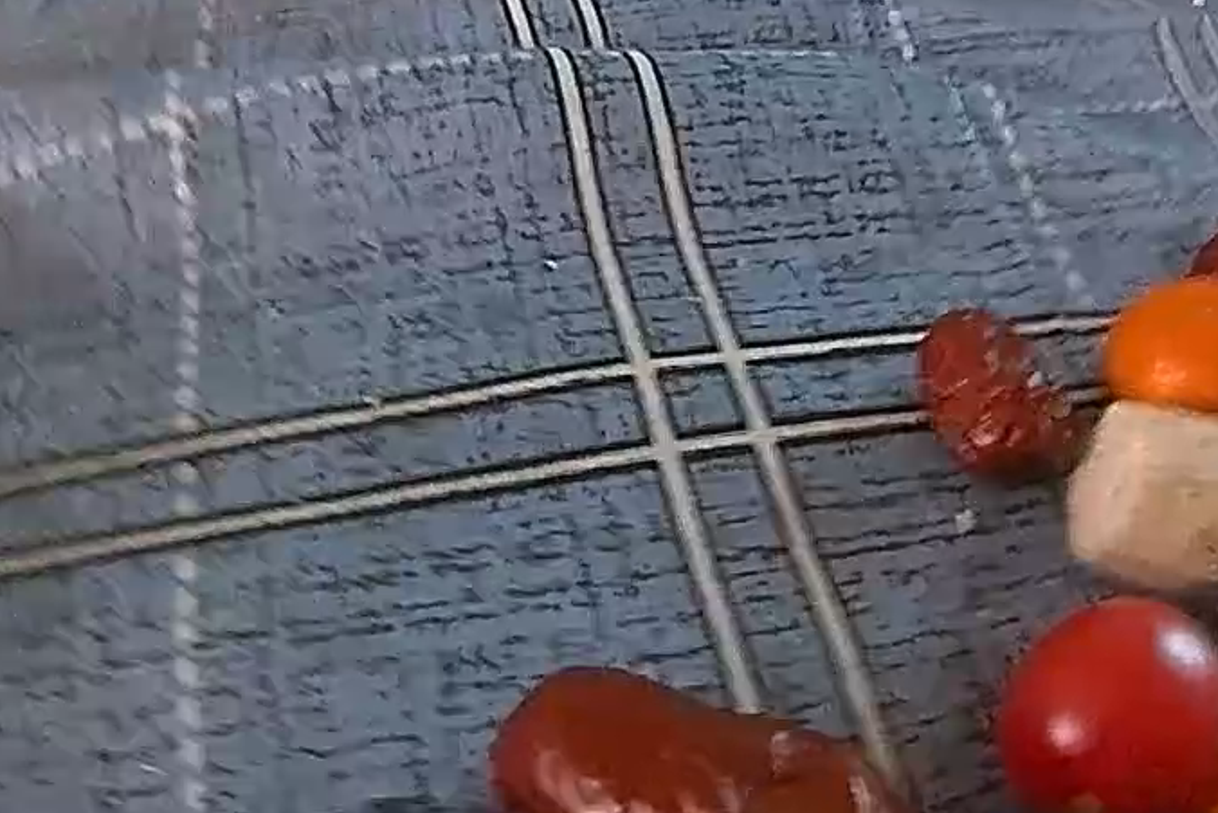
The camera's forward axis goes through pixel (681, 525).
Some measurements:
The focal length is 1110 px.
1. Give the wrinkled dark red date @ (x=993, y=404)'s coordinates in the camera frame, in cm, with axes x forward, y left, z up.
(15.8, -4.6, 1.9)
